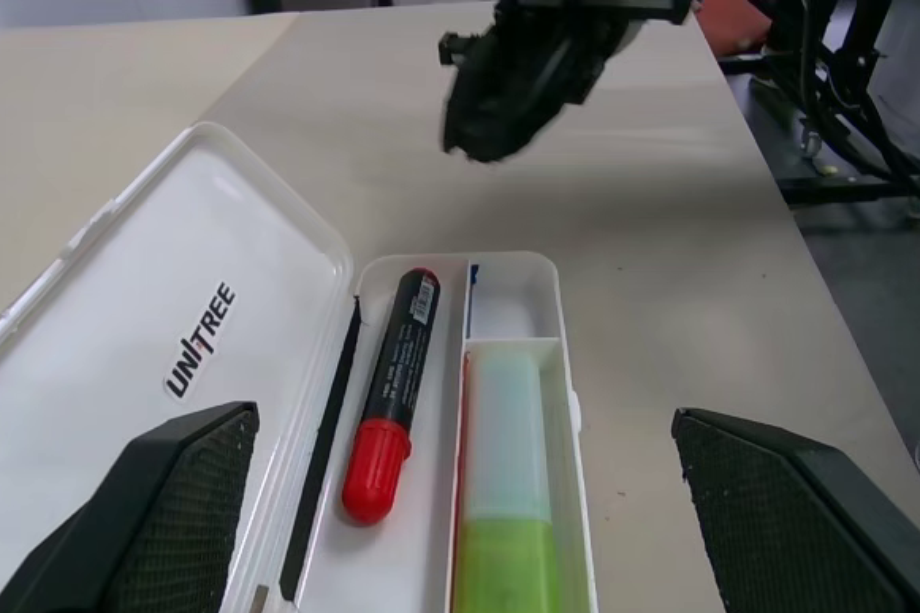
Q1. Planning a pinch grasp on the red marker at pixel [390, 388]: how wide is it, in millimeters?
A1. 17 mm

Q2. What's the camera's distance to the red marker at pixel [390, 388], in millimeters?
A2. 228 mm

